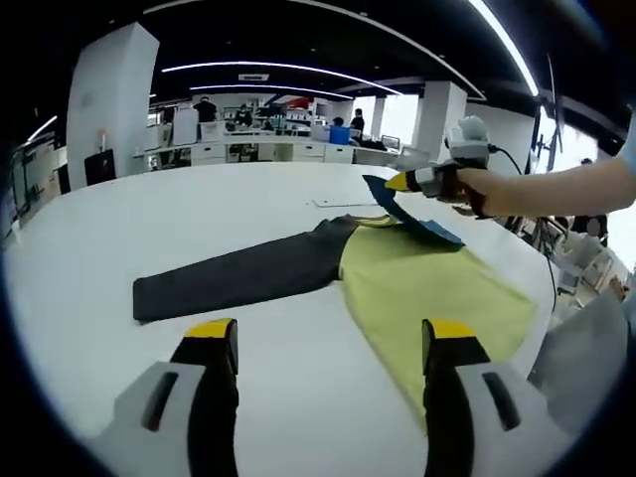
<question>Next: the spot at pixel column 439, row 151 or the spot at pixel column 291, row 389, which is closer to the camera?</question>
<answer>The spot at pixel column 291, row 389</answer>
<question>Roughly how far is the spot at pixel column 436, row 239 from the spot at pixel column 291, row 389 in the actual scene?</question>
<answer>42.2 centimetres</answer>
<question>From the camera, how far is the spot at pixel column 436, row 239?</question>
<answer>43.7 centimetres</answer>
<question>Need the closer of the spot at pixel column 383, row 102 and the spot at pixel column 477, row 147 to the camera.</question>
<answer>The spot at pixel column 477, row 147</answer>
<question>please estimate depth for the spot at pixel column 362, row 233</question>
<answer>43.1 centimetres</answer>
